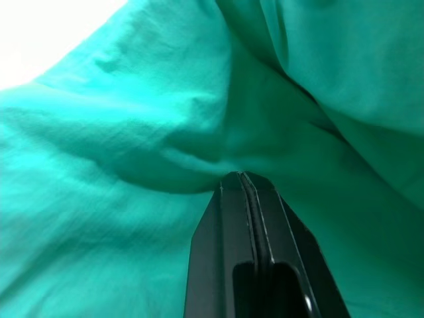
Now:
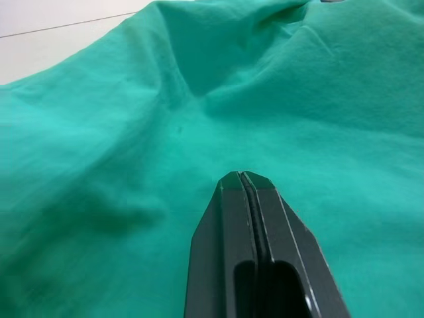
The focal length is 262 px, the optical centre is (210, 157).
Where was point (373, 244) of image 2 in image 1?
out of view
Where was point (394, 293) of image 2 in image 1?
out of view
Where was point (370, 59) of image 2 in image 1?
out of view
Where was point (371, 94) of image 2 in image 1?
out of view
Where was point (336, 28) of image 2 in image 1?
out of view
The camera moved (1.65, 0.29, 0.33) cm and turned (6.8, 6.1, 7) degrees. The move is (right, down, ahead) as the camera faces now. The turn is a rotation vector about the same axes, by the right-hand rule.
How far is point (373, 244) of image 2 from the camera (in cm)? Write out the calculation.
In image 1: out of view, so can't triangulate
Depth by eye ≈ 8.6 cm
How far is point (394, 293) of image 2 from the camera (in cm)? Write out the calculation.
In image 1: out of view, so can't triangulate
Depth by eye ≈ 7.7 cm
